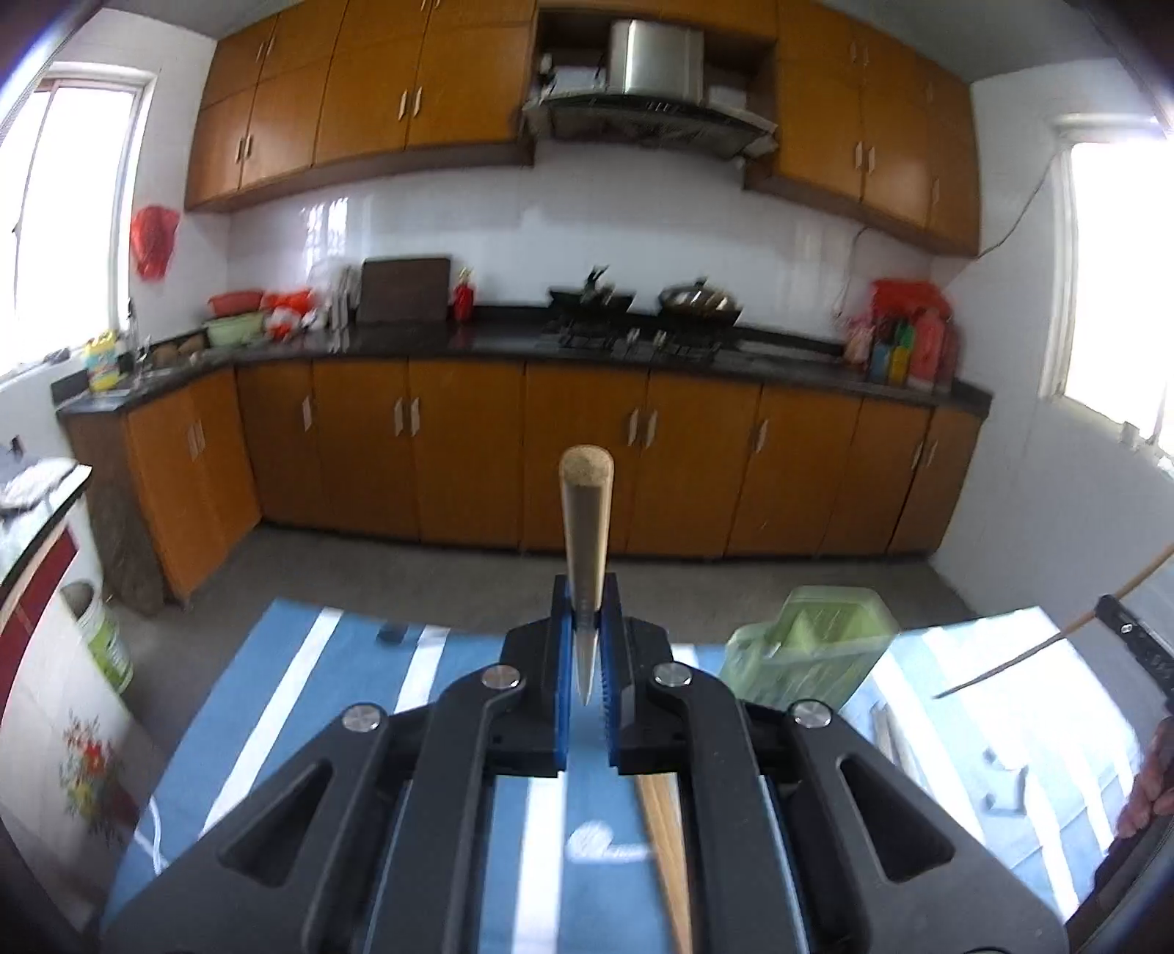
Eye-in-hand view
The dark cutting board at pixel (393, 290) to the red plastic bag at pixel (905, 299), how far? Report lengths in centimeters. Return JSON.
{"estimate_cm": 227.9}
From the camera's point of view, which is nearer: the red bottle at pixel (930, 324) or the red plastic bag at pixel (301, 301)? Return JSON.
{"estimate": "red bottle"}
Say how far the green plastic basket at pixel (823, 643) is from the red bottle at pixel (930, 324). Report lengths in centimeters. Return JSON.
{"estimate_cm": 183.5}
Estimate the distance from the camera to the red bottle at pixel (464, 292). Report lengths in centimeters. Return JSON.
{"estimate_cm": 169.6}
